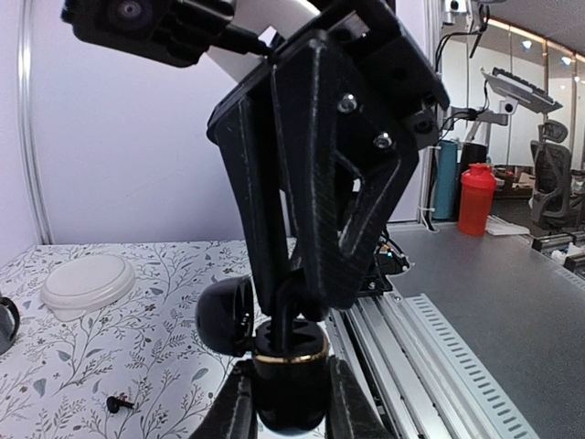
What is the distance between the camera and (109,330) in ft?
1.207

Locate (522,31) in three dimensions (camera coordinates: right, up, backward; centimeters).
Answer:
(339.1, 268.5, -311.0)

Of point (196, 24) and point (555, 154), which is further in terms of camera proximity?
point (555, 154)

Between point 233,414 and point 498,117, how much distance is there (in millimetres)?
867

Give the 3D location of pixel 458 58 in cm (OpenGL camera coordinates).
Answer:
(191.5, 179.1, -288.0)

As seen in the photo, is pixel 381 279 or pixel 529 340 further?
pixel 381 279

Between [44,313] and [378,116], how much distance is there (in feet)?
1.795

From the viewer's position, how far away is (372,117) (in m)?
0.102

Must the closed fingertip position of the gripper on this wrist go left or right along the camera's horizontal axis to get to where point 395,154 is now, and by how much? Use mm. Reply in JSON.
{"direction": "right", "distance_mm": 39}

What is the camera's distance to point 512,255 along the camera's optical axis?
556 mm

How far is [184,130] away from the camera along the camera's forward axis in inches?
25.68

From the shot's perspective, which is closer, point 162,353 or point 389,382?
point 389,382

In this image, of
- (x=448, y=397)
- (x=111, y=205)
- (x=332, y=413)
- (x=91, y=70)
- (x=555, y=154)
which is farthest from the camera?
(x=555, y=154)

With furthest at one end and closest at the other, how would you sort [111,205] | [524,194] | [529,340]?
[524,194] → [111,205] → [529,340]

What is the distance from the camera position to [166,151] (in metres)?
0.664

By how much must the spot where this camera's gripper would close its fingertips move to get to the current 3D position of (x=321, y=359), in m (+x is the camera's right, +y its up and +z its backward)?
(0.008, 0.015, 0.020)

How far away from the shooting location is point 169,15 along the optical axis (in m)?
0.080

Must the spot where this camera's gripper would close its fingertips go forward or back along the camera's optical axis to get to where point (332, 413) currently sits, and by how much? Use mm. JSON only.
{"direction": "back", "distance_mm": 23}

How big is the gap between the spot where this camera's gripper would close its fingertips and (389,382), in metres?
0.259

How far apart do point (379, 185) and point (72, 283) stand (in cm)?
52.8

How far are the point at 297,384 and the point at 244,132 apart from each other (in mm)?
82

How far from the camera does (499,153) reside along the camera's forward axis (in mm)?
3650

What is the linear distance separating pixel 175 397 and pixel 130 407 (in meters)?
0.051

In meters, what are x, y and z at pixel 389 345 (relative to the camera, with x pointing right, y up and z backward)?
(0.123, -0.160, -0.349)

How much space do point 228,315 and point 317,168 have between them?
4.6 centimetres

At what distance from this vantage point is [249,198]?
99 mm

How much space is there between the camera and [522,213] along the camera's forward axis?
2.855 meters
